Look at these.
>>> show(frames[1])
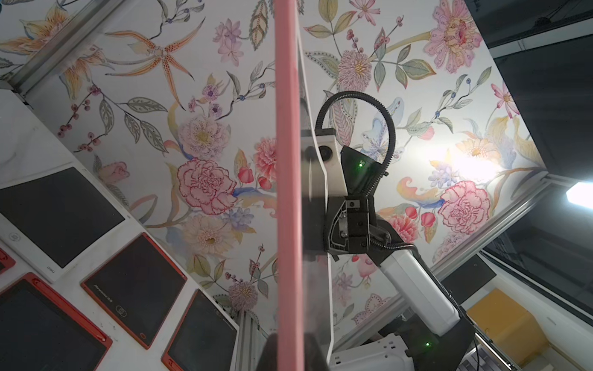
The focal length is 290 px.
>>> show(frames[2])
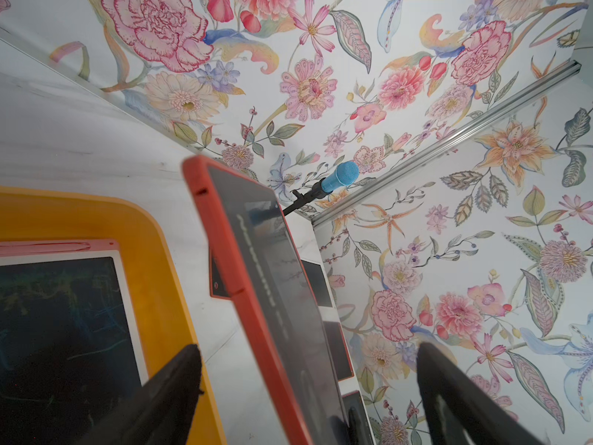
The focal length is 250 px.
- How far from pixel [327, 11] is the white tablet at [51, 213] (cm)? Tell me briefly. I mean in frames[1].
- That's roughly 68.5 cm.
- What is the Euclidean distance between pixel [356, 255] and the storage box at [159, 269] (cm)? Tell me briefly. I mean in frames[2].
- Roughly 73.2 cm in a straight line.
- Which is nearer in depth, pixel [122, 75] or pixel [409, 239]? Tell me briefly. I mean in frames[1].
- The nearer one is pixel [122, 75].
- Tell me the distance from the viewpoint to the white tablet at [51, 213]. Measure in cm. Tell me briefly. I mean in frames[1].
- I'd say 46.3 cm.
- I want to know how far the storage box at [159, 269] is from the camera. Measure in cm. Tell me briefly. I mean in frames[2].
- Approximately 32.9 cm.
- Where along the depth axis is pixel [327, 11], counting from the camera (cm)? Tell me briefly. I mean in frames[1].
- Its depth is about 69.8 cm.
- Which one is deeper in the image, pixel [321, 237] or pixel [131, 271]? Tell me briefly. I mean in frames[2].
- It would be pixel [321, 237].
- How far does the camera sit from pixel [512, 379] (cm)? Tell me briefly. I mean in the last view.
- I'd say 60.6 cm.
